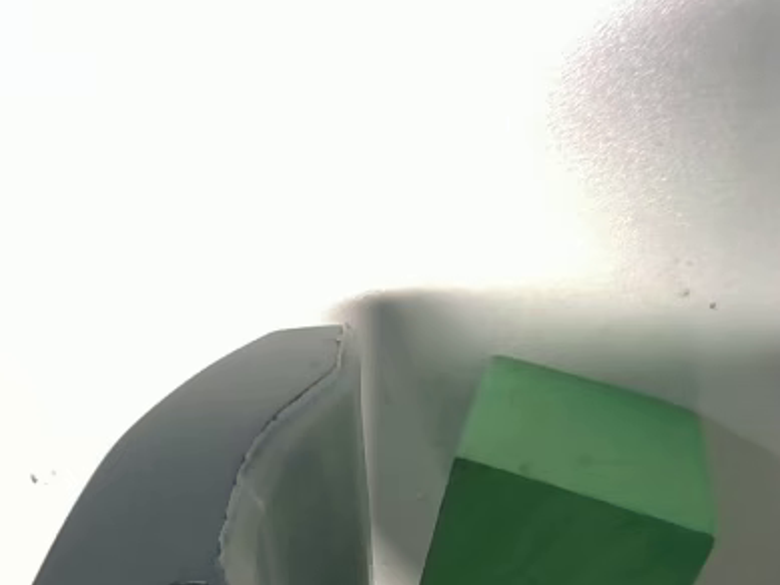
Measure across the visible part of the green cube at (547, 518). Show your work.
Actual size ≈ 4.0 cm
Opposite edges: (445, 490), (704, 562)
Size in pixels = √((704 − 445)² + (562 − 490)²) = 269 px
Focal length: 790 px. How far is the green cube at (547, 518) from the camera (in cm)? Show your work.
Depth = focal length × actual size / size in pixels = 790 × 4.0 / 269 = 11.7 cm
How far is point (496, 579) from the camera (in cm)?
12.6
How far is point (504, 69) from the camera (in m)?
0.130
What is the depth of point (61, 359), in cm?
19.0
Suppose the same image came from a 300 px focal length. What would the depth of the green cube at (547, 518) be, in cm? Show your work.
Depth = focal length × actual size / size in pixels = 300 × 4.0 / 269 = 4.5 cm
